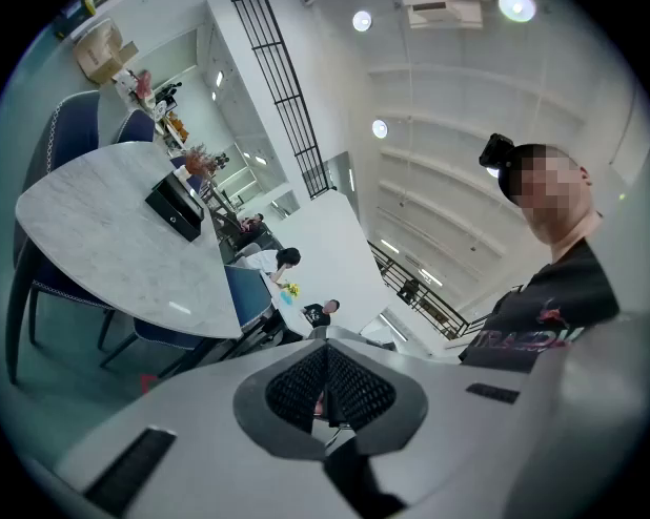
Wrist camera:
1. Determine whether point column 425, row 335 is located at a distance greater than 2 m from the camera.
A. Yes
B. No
A
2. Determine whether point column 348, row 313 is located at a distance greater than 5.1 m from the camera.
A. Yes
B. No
B
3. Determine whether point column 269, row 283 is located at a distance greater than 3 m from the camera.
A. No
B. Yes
A
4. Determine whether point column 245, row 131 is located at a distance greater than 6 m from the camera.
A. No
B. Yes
A
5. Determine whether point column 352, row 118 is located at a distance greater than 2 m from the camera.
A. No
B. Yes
B
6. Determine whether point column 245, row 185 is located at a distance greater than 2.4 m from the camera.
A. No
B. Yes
B
